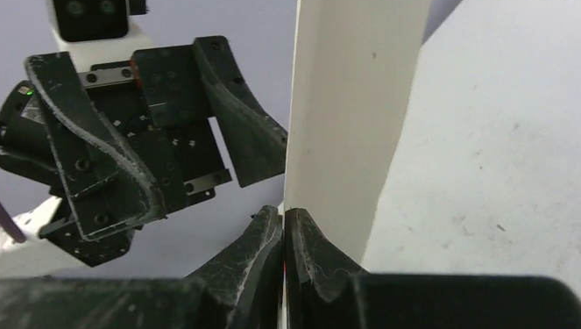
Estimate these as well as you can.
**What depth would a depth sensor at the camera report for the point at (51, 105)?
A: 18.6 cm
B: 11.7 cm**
A

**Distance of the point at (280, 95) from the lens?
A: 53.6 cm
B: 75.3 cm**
B

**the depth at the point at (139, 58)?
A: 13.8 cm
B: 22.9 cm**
B

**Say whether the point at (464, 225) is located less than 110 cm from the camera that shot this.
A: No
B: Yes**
B

